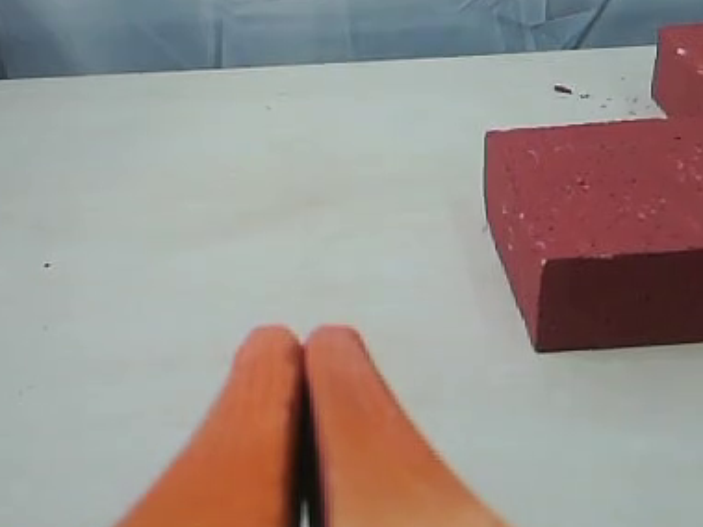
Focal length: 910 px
Q: What's the distance from my viewpoint to the red bricks located at [685, 206]?
[a] 9.5 inches
[b] 16.3 inches
[c] 5.5 inches
[d] 28.0 inches
A: b
Q: What's the length of the vector from the red bricks located at [685, 206] to point [134, 449]?
[a] 5.2 inches
[b] 2.7 inches
[c] 10.1 inches
A: c
Q: the depth at point [260, 321]?
[a] 9.1 inches
[b] 17.3 inches
[c] 32.6 inches
A: b
Q: Estimate how far point [611, 93] lies from point [201, 357] in the physical scene.
[a] 14.0 inches
[b] 21.7 inches
[c] 33.5 inches
A: a
Q: Tell me how far into the scene point [134, 449] sits, measured from the camera.
[a] 14.8 inches
[b] 10.5 inches
A: a
Q: Which is further off, point [80, 64] or point [527, 308]?
[a] point [527, 308]
[b] point [80, 64]
A: b
Q: Between point [201, 357] and point [611, 93], what's closest to the camera?
[a] point [611, 93]
[b] point [201, 357]
A: b
Q: Report the depth value at point [592, 338].
[a] 29.4 inches
[b] 16.2 inches
[c] 8.9 inches
A: b
